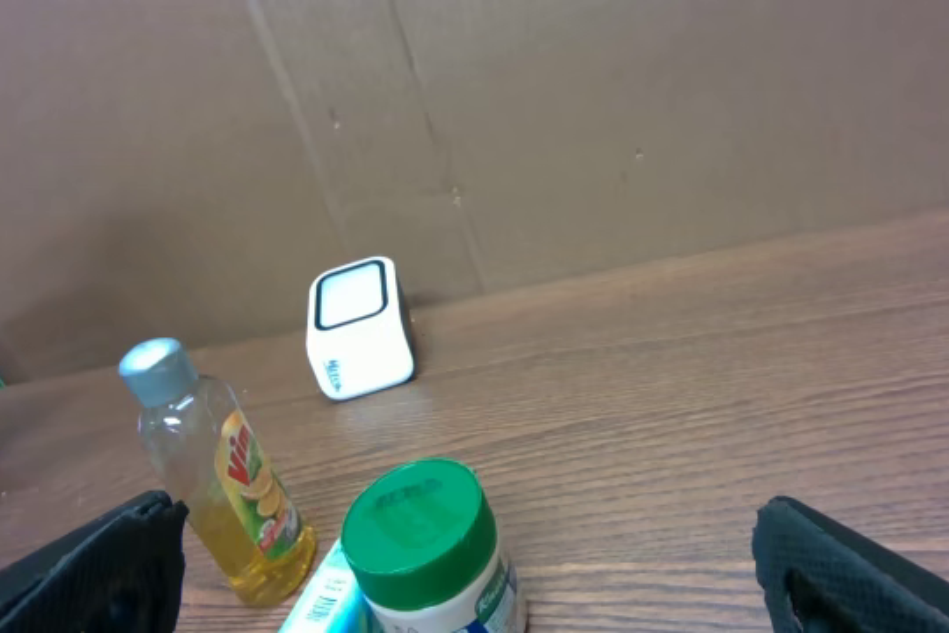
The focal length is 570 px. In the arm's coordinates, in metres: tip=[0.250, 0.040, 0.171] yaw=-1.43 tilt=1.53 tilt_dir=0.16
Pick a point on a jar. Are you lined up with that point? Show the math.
Jar: pixel (420, 537)
Going straight down, the gripper lands: below the image
Offset right in the image ≈ -0.058 m
Offset up in the image ≈ 0.100 m
Image right, in the arm's axes = (cos(yaw), sin(yaw)) = (cos(-1.43), sin(-1.43)) = (0.140, -0.990)
Image up, in the arm's axes = (-sin(yaw), cos(yaw)) = (0.990, 0.140)
Move = offset right × image right + offset up × image up = -0.058 × (0.140, -0.990) + 0.100 × (0.990, 0.140) = (0.091, 0.071) m
Target = tip + move = (0.250, 0.040) + (0.091, 0.071) = (0.341, 0.111) m
Length of the move = √(0.091² + 0.071²) = 0.115 m
Lined up (within 0.02 m)? 0.115 ≥ 0.02, so no
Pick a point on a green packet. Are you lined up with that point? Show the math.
Green packet: pixel (322, 598)
Going straight down, the gripper lands: below the image
Offset right in the image ≈ -0.118 m
Offset up in the image ≈ 0.106 m
Image right, in the arm's axes = (cos(yaw), sin(yaw)) = (cos(-1.43), sin(-1.43)) = (0.140, -0.990)
Image up, in the arm's axes = (-sin(yaw), cos(yaw)) = (0.990, 0.140)
Move = offset right × image right + offset up × image up = -0.118 × (0.140, -0.990) + 0.106 × (0.990, 0.140) = (0.088, 0.132) m
Target = tip + move = (0.250, 0.040) + (0.088, 0.132) = (0.338, 0.172) m
Length of the move = √(0.088² + 0.132²) = 0.159 m
Lined up (within 0.02 m)? 0.159 ≥ 0.02, so no
